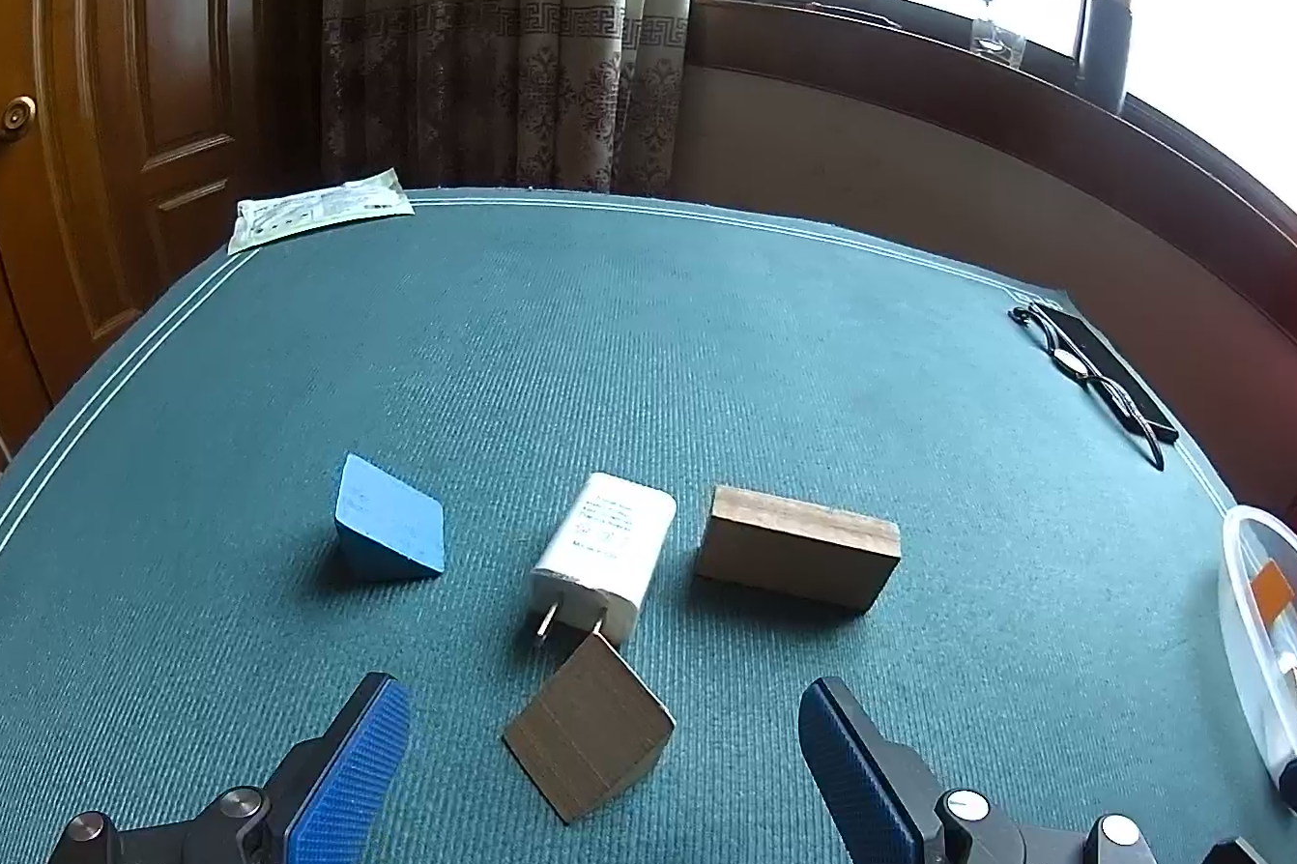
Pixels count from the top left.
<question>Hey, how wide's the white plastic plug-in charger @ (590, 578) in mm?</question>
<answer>29 millimeters</answer>
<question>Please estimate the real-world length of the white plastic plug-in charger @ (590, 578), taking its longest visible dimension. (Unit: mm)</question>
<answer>46 millimeters</answer>
